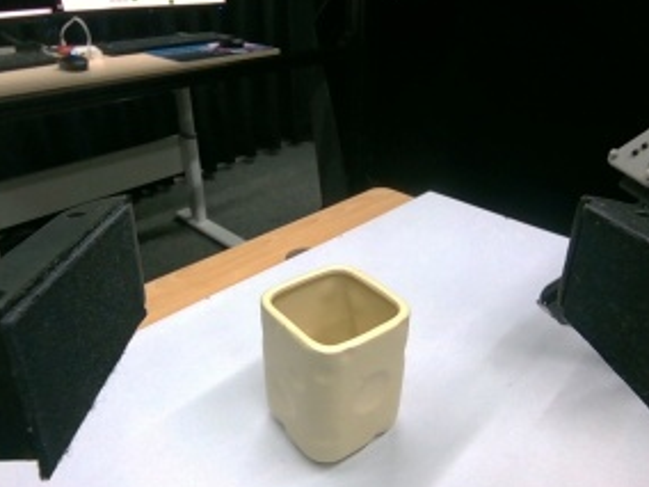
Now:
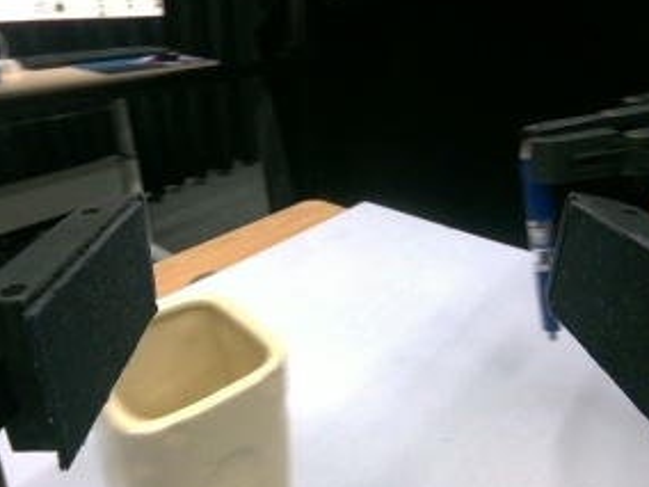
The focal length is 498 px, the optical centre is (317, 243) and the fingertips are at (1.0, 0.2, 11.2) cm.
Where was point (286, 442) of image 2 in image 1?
[403, 373]
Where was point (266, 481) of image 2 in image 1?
[390, 398]
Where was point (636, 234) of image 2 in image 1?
out of view
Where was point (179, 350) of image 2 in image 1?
[319, 305]
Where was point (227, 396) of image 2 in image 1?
[377, 333]
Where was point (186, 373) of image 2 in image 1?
[322, 322]
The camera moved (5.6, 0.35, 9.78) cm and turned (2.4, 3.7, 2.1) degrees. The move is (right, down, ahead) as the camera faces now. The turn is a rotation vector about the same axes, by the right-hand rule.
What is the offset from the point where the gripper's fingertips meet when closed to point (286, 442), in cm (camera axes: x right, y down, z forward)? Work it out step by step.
Match in image 1: (403, 373)
Lens distortion: small
Corrected for the turn = (403, 373) rotated by (-2.4, -3.7, -2.1) degrees = (376, 392)
Parallax in x = 376 - 286 = 90 px
Pixels from centre = 376 - 317 = 59 px
Depth = (focal length · move right - pixels from centre · move ahead) / parallax = (498 · 5.6 - 59 · 9.78) / 90 = (2788.8 - 577.02) / 90 = 2211.78 / 90 = 24.6 cm
Right of the camera = (x - centre x) · depth / focal length = (286 - 317) · 24.6 / 498 = -1.5 cm
Down from the camera = (y - centre y) · depth / focal length = (442 - 243) · 24.6 / 498 = 9.8 cm
From the fingertips = (right, down, depth) - fingertips = (-1.5, 9.8, 24.6) - (1.0, 0.2, 11.2) = (-2.5, 9.6, 13.4) cm
If I closed now, would that point be between the fingertips? no
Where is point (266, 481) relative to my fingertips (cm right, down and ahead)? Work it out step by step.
Match in image 1: (390, 398)
Lens distortion: small
Corrected for the turn = (390, 398) rotated by (-2.4, -3.7, -2.1) degrees = (364, 418)
Parallax in x = 364 - 266 = 98 px
Pixels from centre = 364 - 317 = 47 px
Depth = (focal length · move right - pixels from centre · move ahead) / parallax = (498 · 5.6 - 47 · 9.78) / 98 = (2788.8 - 459.66) / 98 = 2329.14 / 98 = 23.8 cm
Right of the camera = (x - centre x) · depth / focal length = (266 - 317) · 23.8 / 498 = -2.4 cm
Down from the camera = (y - centre y) · depth / focal length = (481 - 243) · 23.8 / 498 = 11.4 cm
From the fingertips = (right, down, depth) - fingertips = (-2.4, 11.4, 23.8) - (1.0, 0.2, 11.2) = (-3.4, 11.2, 12.6) cm
If I closed now, would that point be between the fingertips? no
